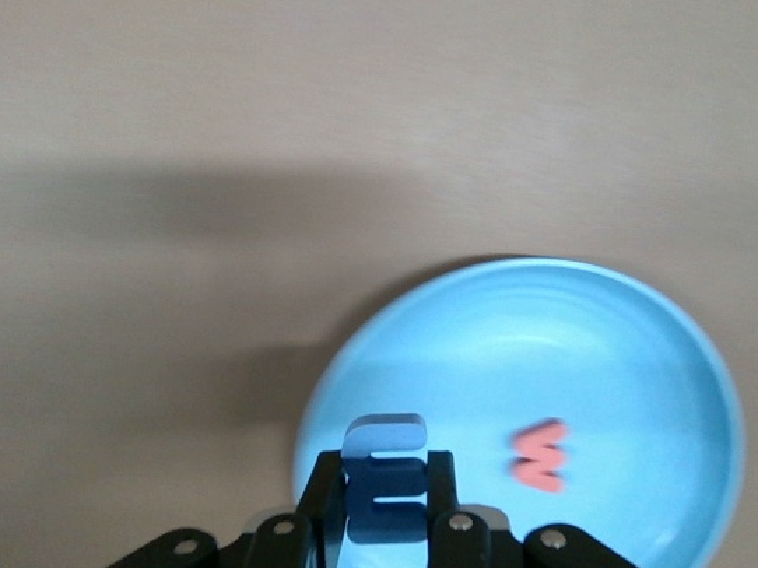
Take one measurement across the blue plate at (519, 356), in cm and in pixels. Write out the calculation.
Physical size ≈ 18.4 cm
Edges: (338, 352), (743, 455)
Apparent size = sqrt((743 - 338)^2 + (455 - 352)^2) = 418 px
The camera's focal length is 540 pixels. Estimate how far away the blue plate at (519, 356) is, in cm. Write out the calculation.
Depth = focal length * physical size / apparent size = 540 * 18.4 / 418 = 23.8 cm
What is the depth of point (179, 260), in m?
0.231
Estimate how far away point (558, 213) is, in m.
0.241
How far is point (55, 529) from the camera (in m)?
0.248
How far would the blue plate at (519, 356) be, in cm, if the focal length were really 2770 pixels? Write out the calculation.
Depth = focal length * physical size / apparent size = 2770 * 18.4 / 418 = 121.9 cm
